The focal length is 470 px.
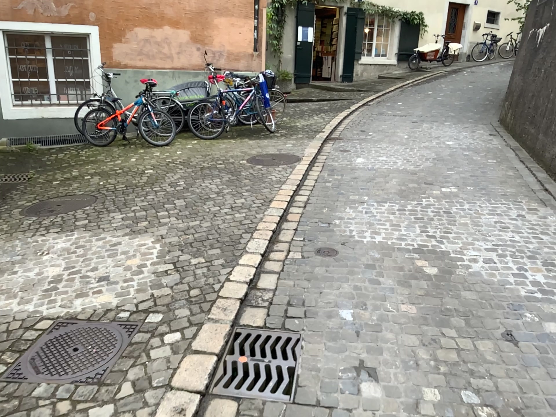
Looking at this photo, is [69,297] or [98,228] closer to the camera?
[69,297]

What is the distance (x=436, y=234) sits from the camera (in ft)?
12.2

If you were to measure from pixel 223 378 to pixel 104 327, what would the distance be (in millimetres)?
786

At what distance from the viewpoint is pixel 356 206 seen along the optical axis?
432cm

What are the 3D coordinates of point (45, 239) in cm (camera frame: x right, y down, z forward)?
(-184, 24, 377)

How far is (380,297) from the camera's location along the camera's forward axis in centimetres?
284

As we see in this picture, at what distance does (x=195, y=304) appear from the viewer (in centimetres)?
270

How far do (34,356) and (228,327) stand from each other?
0.97m

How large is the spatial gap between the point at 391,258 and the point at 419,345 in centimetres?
100

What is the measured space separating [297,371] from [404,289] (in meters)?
1.04

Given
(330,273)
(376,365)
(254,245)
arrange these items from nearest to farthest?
1. (376,365)
2. (330,273)
3. (254,245)

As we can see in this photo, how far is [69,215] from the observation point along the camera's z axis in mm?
4297

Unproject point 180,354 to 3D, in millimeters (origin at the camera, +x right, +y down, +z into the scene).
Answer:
(-457, 713, 2287)

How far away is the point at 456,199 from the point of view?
448 centimetres

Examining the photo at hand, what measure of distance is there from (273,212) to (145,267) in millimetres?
1340

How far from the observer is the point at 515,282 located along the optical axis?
302cm

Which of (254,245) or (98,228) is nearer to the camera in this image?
(254,245)

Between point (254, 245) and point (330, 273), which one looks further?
point (254, 245)

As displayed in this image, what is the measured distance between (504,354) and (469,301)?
1.57ft

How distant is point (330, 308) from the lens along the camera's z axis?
2729 mm

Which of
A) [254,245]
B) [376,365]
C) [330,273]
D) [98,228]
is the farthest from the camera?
[98,228]

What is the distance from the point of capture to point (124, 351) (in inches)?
91.5

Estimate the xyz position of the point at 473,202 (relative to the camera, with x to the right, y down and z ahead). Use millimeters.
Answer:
(1904, -64, 4434)
